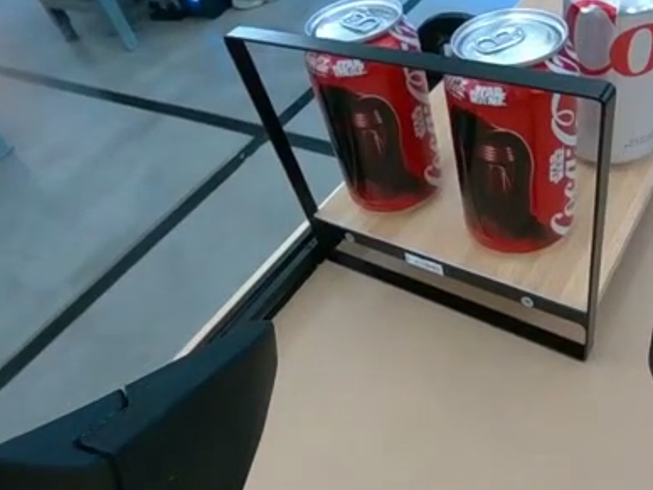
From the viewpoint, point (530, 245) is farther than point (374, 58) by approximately 6.0 cm.
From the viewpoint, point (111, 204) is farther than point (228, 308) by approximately 184.9 cm.
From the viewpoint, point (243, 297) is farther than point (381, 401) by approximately 7.8 cm.
